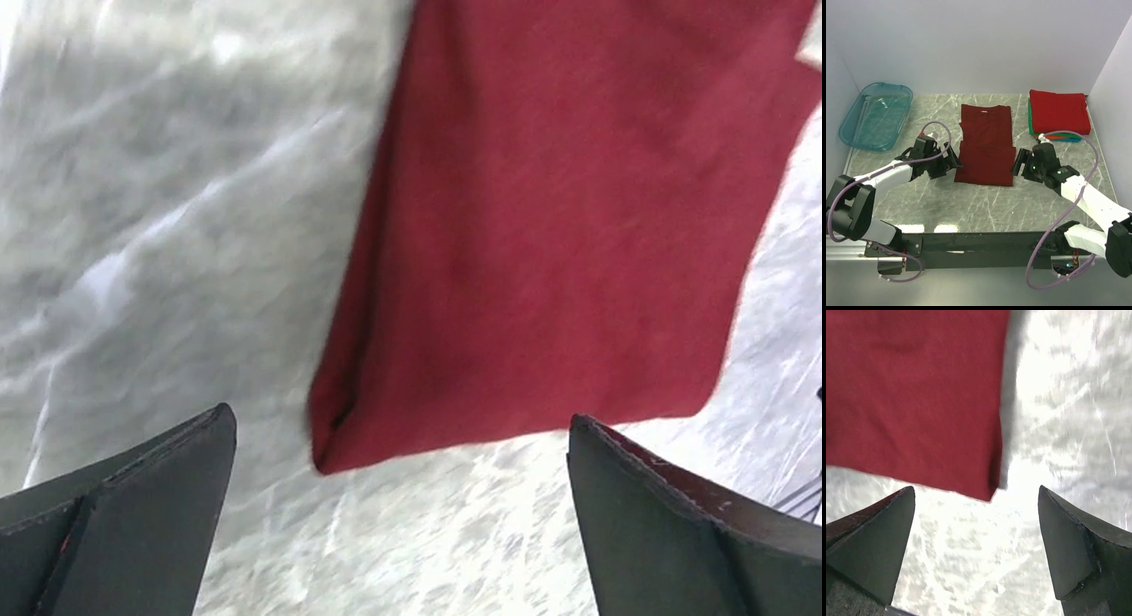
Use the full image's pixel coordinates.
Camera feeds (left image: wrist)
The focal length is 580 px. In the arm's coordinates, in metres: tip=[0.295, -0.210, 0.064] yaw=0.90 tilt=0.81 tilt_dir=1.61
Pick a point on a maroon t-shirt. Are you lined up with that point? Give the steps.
Maroon t-shirt: at (557, 221)
Spot straight below the gripper: (305, 361)
Gap right in the picture: about 0.094 m
Gap up in the picture: about 0.040 m
Picture right, in the arm's axes = (cos(yaw), sin(yaw)) = (cos(0.90), sin(0.90)) = (0.622, 0.783)
Picture up, in the arm's axes = (-sin(yaw), cos(yaw)) = (-0.783, 0.622)
Move = gap right * picture right + gap up * picture up = 0.094 * (0.622, 0.783) + 0.040 * (-0.783, 0.622) = (0.027, 0.098) m
Target = tip + move = (0.295, -0.210) + (0.027, 0.098) = (0.322, -0.112) m
Length of the move = sqrt(0.027^2 + 0.098^2) = 0.102 m
Lined up (within 0.02 m)? 0.102 >= 0.02, so no
